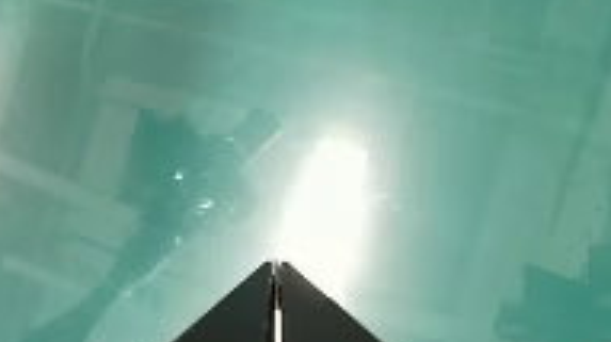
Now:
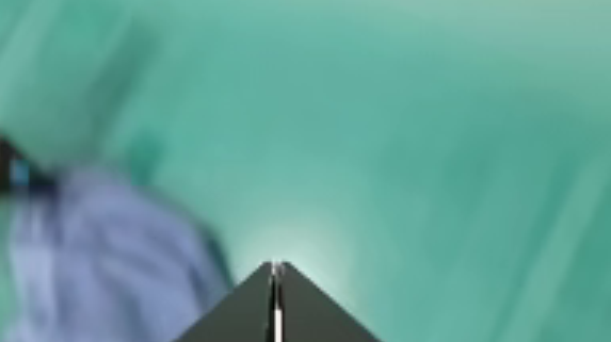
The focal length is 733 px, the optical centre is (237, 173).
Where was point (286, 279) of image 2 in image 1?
on the gripper
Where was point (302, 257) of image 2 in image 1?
[276, 139]
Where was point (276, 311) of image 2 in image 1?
on the gripper
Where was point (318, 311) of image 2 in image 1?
on the gripper
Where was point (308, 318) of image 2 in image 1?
on the gripper
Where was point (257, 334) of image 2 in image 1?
on the gripper
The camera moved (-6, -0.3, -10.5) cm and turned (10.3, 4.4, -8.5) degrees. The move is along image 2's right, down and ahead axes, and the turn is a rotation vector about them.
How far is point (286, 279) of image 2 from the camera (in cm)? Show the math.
In image 1: it moves with the camera, so can't triangulate
Estimated depth ≈ 15.7 cm
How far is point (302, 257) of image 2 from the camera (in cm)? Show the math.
In image 1: (276, 139)
Lens distortion: small
With the camera's turn undone = (276, 139) rotated by (-10.3, -4.4, 8.5) degrees = (215, 273)
Disparity in x = 215 - 302 = -87 px
Pixels from centre = 215 - 237 = -22 px
Depth = (focal length · move right - pixels from centre · move ahead) / disparity = (733 · (-6) - (-22) · (-10.5)) / (-87) = (-4398 - 231) / (-87) = -4629 / (-87) = 53.2 cm
